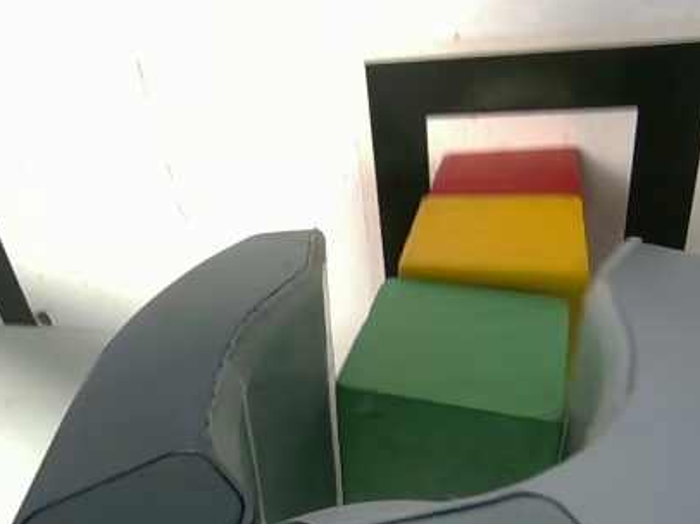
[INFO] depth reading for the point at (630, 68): 19.5 centimetres
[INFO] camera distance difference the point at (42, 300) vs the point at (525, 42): 9.9 centimetres
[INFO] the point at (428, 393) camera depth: 11.4 centimetres
